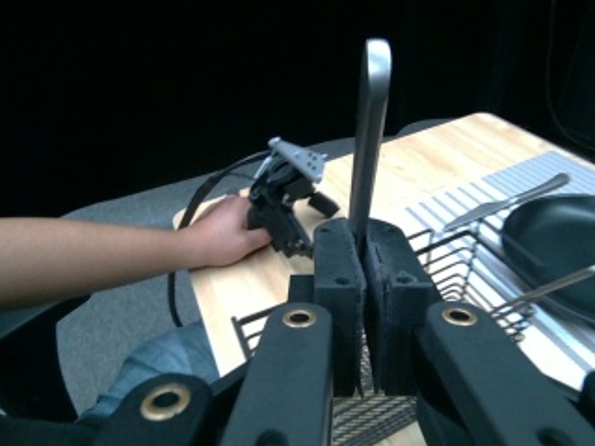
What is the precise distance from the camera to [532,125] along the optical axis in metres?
1.602

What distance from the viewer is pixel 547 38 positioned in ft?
4.525

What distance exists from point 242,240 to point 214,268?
5.3 centimetres

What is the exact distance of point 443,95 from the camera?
1.621 meters

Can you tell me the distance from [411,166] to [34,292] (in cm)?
51.4

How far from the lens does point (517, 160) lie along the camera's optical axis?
0.604 m

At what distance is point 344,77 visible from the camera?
141.6 cm

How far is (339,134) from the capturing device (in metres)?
1.547

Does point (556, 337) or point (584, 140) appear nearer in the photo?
point (556, 337)

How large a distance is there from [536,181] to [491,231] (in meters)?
0.141

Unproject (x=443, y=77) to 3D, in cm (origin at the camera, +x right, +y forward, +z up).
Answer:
(57.7, 156.1, 57.7)

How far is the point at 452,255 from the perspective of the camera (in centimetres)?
47.1

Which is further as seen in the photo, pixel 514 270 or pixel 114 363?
pixel 114 363

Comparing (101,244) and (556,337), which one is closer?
(556,337)

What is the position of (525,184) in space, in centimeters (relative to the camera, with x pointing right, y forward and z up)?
(32.5, 55.7, 5.5)

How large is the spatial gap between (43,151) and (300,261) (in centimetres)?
105.0

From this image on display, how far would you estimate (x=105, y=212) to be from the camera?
1.510 meters
